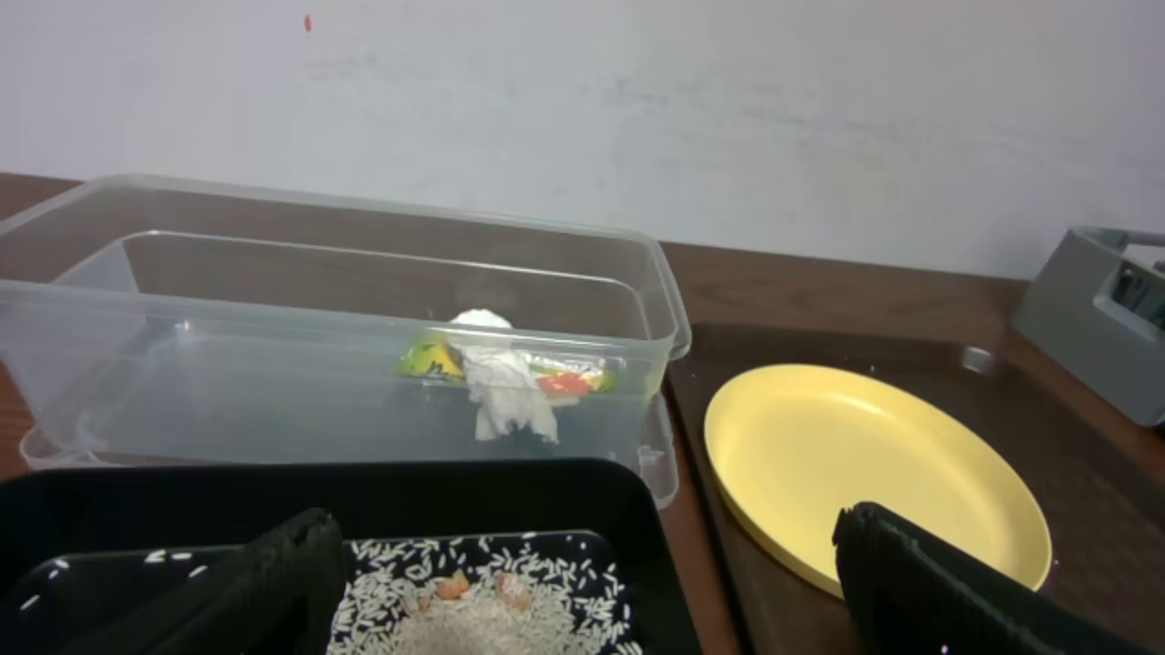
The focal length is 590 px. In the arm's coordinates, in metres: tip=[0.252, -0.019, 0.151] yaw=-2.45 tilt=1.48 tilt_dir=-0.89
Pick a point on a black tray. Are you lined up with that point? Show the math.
Black tray: at (128, 510)
Spot straight below the gripper: below the picture
Offset right in the picture ~ -0.167 m
Offset up in the picture ~ 0.101 m
Picture right, in the arm's axes = (cos(yaw), sin(yaw)) = (cos(-2.45), sin(-2.45)) = (-0.770, -0.638)
Picture up, in the arm's axes = (-sin(yaw), cos(yaw)) = (0.638, -0.770)
Move = offset right * picture right + offset up * picture up = -0.167 * (-0.770, -0.638) + 0.101 * (0.638, -0.770) = (0.193, 0.029) m
Target = tip + move = (0.252, -0.019) + (0.193, 0.029) = (0.445, 0.010) m
Length of the move = sqrt(0.193**2 + 0.029**2) = 0.195 m
Lined up (within 0.02 m)? 0.195 >= 0.02, so no
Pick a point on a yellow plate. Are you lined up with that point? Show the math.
Yellow plate: at (827, 443)
Spot straight below the gripper: below the picture
Offset right in the picture ~ 0.175 m
Offset up in the picture ~ 0.215 m
Picture right, in the arm's axes = (cos(yaw), sin(yaw)) = (cos(-2.45), sin(-2.45)) = (-0.770, -0.638)
Picture up, in the arm's axes = (-sin(yaw), cos(yaw)) = (0.638, -0.770)
Move = offset right * picture right + offset up * picture up = 0.175 * (-0.770, -0.638) + 0.215 * (0.638, -0.770) = (0.002, -0.277) m
Target = tip + move = (0.252, -0.019) + (0.002, -0.277) = (0.254, -0.296) m
Length of the move = sqrt(0.002**2 + (-0.277)**2) = 0.277 m
Lined up (within 0.02 m)? 0.277 >= 0.02, so no
